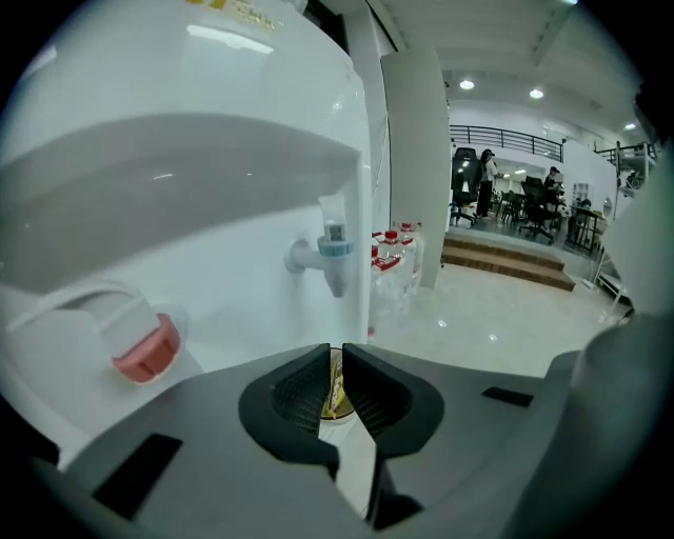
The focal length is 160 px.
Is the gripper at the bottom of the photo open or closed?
The gripper appears to be closed, as the tips of its two fingers are nearly touching.
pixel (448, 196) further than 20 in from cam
yes
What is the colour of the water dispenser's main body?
The main body of the water dispenser is white.
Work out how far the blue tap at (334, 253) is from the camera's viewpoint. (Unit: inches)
~4.4 in
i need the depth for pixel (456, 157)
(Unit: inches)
~75.9 in
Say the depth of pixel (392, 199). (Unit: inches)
~45.7 in
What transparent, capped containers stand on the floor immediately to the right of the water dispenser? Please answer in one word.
Bottles
